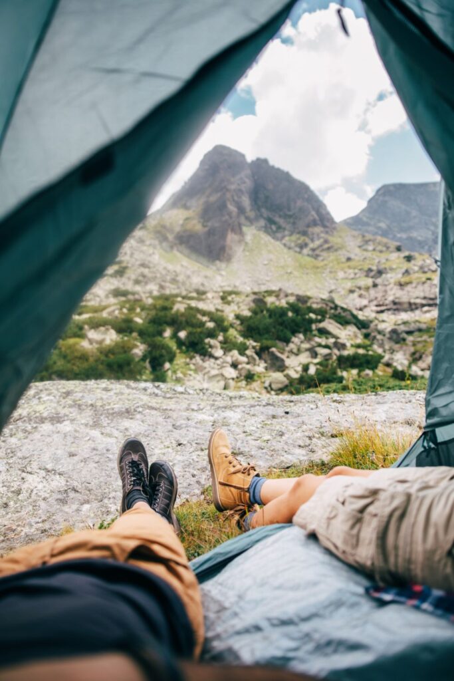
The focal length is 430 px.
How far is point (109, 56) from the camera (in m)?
0.72
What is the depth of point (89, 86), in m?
0.70
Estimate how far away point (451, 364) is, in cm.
136.0
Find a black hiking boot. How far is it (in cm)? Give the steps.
Position in the image: (133, 473)
Opposite edges: (131, 507), (132, 437)
Span in the image = sqrt((132 - 131)**2 + (507 - 437)**2) = 70 px
Actual span ~ 24.9 cm
Depth = focal length * actual span / span in the image = 430 * 24.9 / 70 = 153.0 cm
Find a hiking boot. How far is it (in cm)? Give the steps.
Position in the image: (228, 474)
Opposite edges: (217, 428), (236, 507)
Span in the image = sqrt((236 - 217)**2 + (507 - 428)**2) = 81 px
Actual span ~ 27.1 cm
Depth = focal length * actual span / span in the image = 430 * 27.1 / 81 = 143.9 cm
